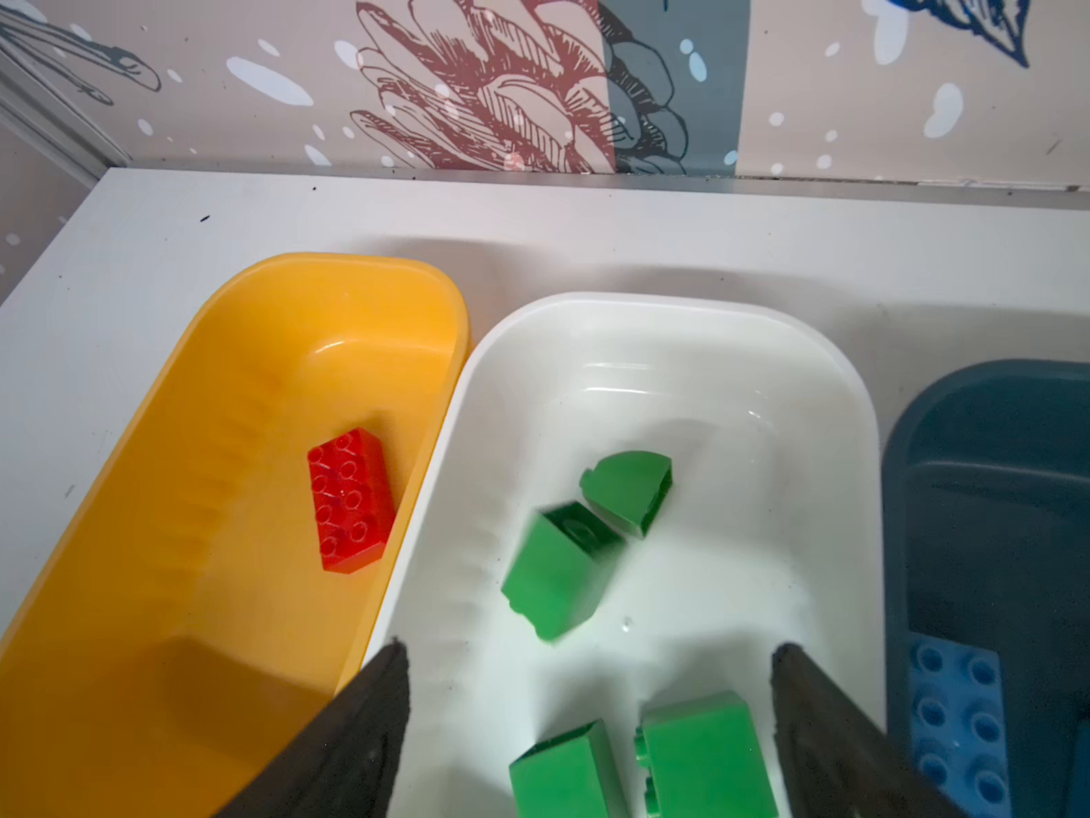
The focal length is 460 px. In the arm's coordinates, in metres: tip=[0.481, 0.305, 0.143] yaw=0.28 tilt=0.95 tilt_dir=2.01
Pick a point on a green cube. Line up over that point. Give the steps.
Green cube: pixel (695, 742)
Where the gripper would land: (644, 657)
Error right in the image: about 0.019 m
Error up in the image: about -0.024 m
Image right, in the arm's axes = (cos(yaw), sin(yaw)) = (cos(0.28), sin(0.28)) = (0.961, 0.276)
Image up, in the arm's axes = (-sin(yaw), cos(yaw)) = (-0.276, 0.961)
Move = error right * image right + error up * image up = 0.019 * (0.961, 0.276) + (-0.024) * (-0.276, 0.961) = (0.025, -0.018) m
New position = tip + move = (0.481, 0.305) + (0.025, -0.018) = (0.506, 0.287) m
Length of the move = sqrt(0.025^2 + (-0.018)^2) = 0.031 m
Lined up before the move (within 0.02 m)? 0.031 >= 0.02, so no
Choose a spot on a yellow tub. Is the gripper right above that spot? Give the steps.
Yellow tub: pixel (184, 637)
Where the gripper would land: (644, 657)
Error right in the image: about -0.242 m
Error up in the image: about 0.009 m
Image right, in the arm's axes = (cos(yaw), sin(yaw)) = (cos(0.28), sin(0.28)) = (0.961, 0.276)
Image up, in the arm's axes = (-sin(yaw), cos(yaw)) = (-0.276, 0.961)
Move = error right * image right + error up * image up = -0.242 * (0.961, 0.276) + 0.009 * (-0.276, 0.961) = (-0.235, -0.058) m
New position = tip + move = (0.481, 0.305) + (-0.235, -0.058) = (0.246, 0.247) m
Length of the move = sqrt((-0.235)^2 + (-0.058)^2) = 0.242 m
Lined up (within 0.02 m)? 0.242 >= 0.02, so no
